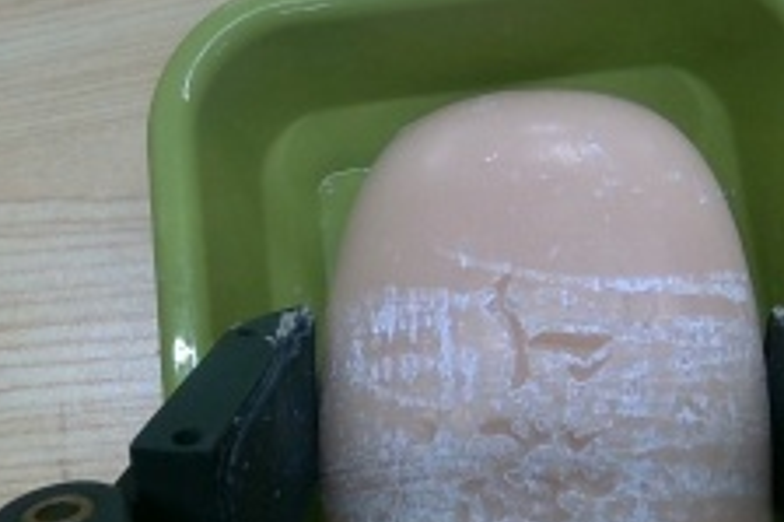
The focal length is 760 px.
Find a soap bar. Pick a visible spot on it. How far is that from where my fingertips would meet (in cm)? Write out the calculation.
Where the fingertips would meet: pixel (527, 404), depth ≈ 11.4 cm
Soap bar: pixel (547, 485), depth ≈ 7.6 cm
Ahead = object depth - fingertip depth = 7.6 - 11.4 = -3.8 cm
Right of the fingertips ≈ -0.1 cm
Down from the fingertips ≈ 0.6 cm
Straight-line distance = √(ahead² + right² + down²) = √((-3.8)² + (-0.1)² + 0.6²) = 3.8 cm
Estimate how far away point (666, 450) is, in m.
0.08
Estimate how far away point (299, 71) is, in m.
0.11
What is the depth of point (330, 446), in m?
0.09
